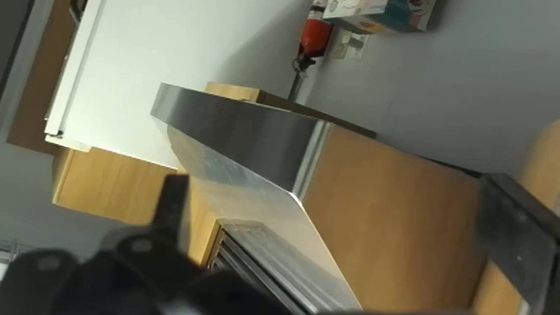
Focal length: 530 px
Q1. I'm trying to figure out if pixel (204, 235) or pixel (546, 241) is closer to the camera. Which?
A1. Pixel (546, 241)

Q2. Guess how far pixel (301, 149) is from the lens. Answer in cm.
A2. 52.3 cm

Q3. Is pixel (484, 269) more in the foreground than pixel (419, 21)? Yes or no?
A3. Yes

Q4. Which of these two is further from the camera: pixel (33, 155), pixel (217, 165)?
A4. Pixel (33, 155)

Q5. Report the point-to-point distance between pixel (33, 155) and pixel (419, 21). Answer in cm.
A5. 290.9 cm

